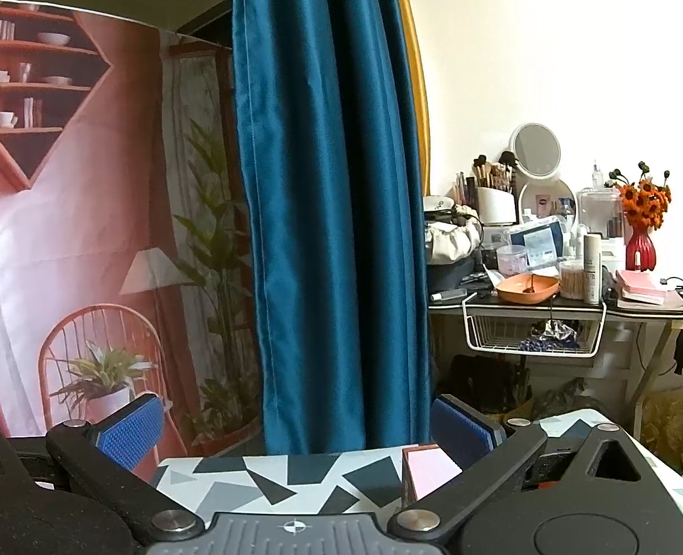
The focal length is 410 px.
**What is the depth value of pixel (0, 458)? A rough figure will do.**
It's roughly 6 centimeters from the lens.

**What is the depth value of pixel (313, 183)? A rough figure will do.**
It's roughly 67 centimeters from the lens.

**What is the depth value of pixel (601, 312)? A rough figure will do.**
It's roughly 80 centimeters from the lens.

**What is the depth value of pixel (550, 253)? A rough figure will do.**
It's roughly 111 centimeters from the lens.

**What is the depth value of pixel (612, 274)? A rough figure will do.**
It's roughly 99 centimeters from the lens.

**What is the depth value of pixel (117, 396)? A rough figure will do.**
It's roughly 102 centimeters from the lens.

